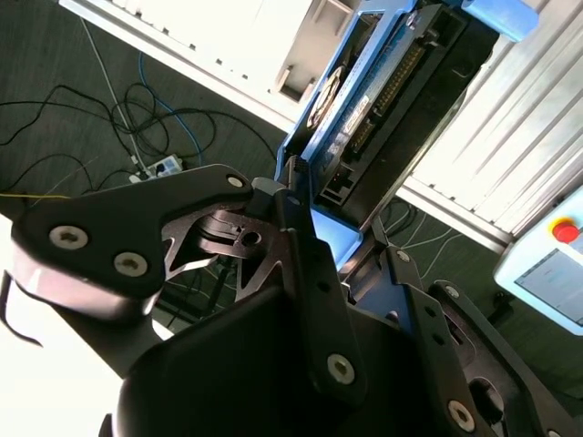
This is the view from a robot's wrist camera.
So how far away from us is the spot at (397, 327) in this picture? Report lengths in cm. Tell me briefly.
The distance from the camera to the spot at (397, 327) is 10 cm.
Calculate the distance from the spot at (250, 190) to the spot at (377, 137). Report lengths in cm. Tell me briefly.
The distance of the spot at (250, 190) from the spot at (377, 137) is about 5 cm.
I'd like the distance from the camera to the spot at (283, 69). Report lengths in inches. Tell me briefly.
Relative to the camera, the spot at (283, 69) sits at a depth of 19 in.
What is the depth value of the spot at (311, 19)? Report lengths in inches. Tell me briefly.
The spot at (311, 19) lies at roughly 18 in from the camera.
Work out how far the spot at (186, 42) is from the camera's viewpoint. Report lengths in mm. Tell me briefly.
The distance between the lens and the spot at (186, 42) is 482 mm.
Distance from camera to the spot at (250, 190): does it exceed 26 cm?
No.
